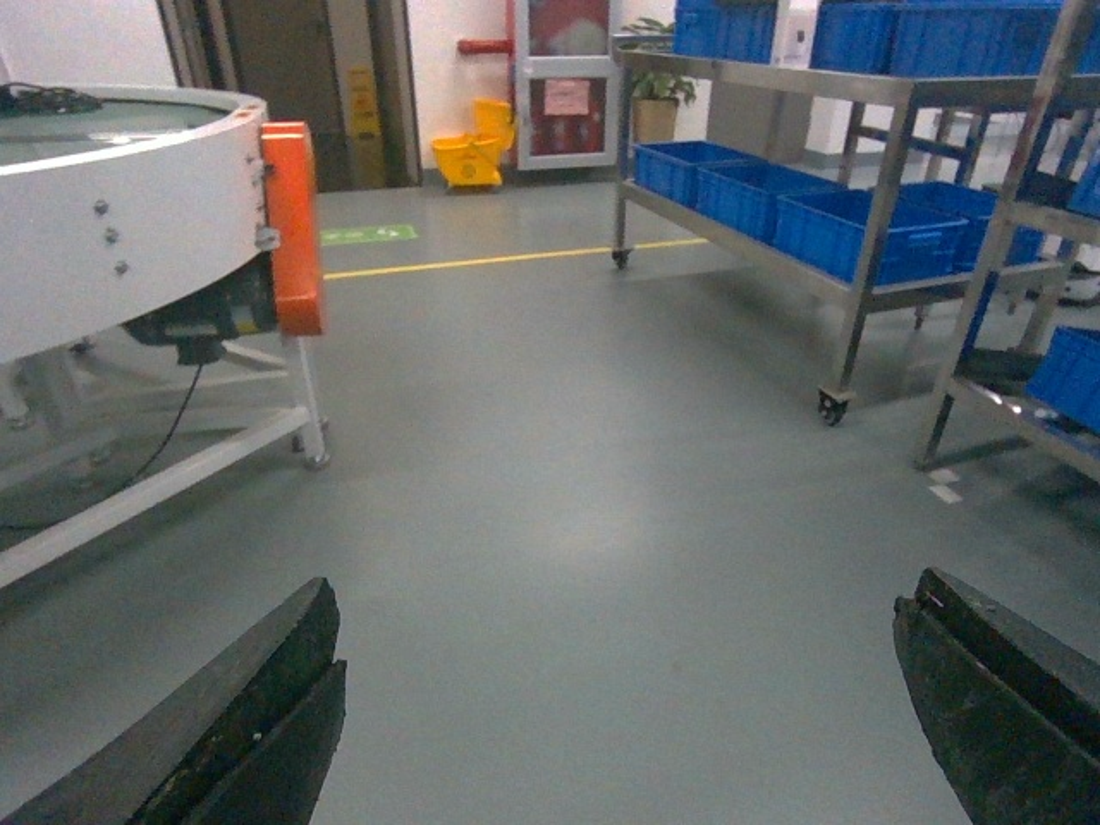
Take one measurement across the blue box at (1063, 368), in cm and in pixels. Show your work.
True size ≈ 18.6 cm
Opposite edges: (1063, 327), (1063, 413)
Size in the image = 413 − 327 = 86 px
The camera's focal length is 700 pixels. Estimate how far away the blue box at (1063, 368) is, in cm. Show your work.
Depth = focal length × true size ÷ size in the image = 700 × 18.6 ÷ 86 = 151.4 cm
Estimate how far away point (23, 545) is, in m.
1.206
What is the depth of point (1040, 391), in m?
1.544
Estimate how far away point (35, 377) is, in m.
1.487
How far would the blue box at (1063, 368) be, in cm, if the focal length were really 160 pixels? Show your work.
Depth = focal length × true size ÷ size in the image = 160 × 18.6 ÷ 86 = 34.6 cm
